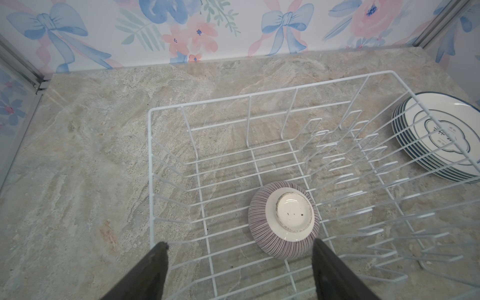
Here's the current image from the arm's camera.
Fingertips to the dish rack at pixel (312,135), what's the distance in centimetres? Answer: 35.3 centimeters
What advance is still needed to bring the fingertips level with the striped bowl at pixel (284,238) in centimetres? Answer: 9.3 centimeters
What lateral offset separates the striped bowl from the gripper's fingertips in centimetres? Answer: 6.7 centimeters to the right
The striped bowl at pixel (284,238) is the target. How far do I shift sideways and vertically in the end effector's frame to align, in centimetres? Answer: 6.7 centimeters to the right, 10.9 centimeters down
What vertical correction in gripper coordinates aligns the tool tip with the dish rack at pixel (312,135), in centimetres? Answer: 5.1 centimeters down
